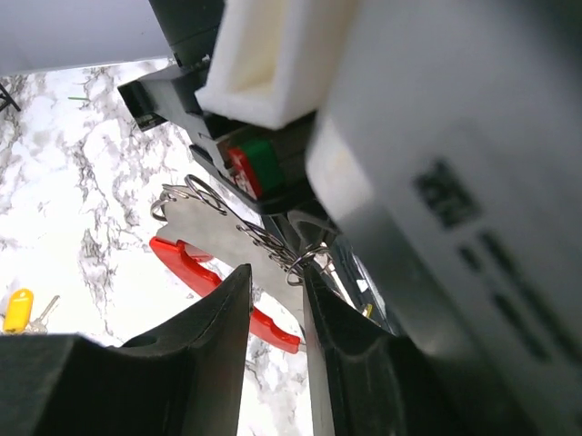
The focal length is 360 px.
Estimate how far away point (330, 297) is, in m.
0.101
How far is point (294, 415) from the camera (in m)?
0.359
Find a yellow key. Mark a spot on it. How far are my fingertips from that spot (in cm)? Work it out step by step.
Where the fingertips would meet: at (278, 267), depth ~ 14.9 cm
Yellow key: at (19, 309), depth ~ 37.1 cm
Ahead = object depth - fingertip depth = 37.1 - 14.9 = 22.2 cm
Right of the fingertips ~ -28.2 cm
Down from the fingertips ~ 7.3 cm
Total distance = sqrt(ahead**2 + right**2 + down**2) = sqrt(22.2**2 + (-28.2)**2 + 7.3**2) = 36.6 cm
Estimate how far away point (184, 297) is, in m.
0.403
